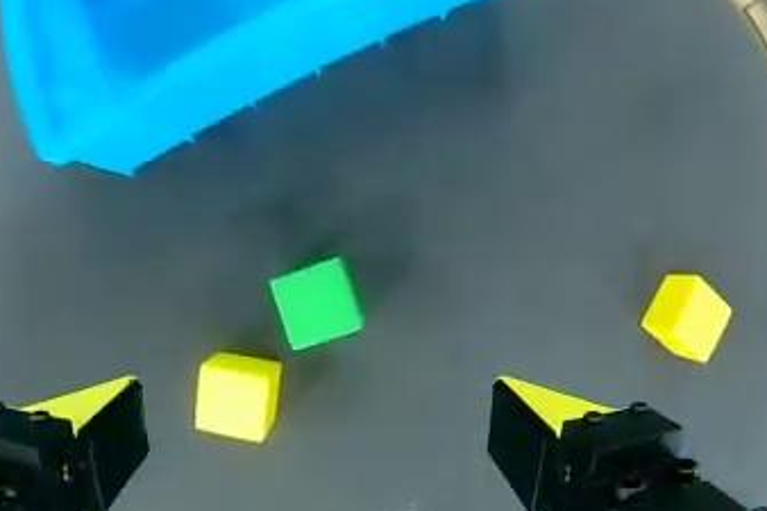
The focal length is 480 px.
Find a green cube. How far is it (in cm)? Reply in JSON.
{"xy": [316, 303], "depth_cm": 18.7}
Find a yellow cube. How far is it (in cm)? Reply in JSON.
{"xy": [237, 403], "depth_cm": 18.3}
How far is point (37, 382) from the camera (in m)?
0.224
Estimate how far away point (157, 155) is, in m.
0.226
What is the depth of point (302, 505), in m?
0.206
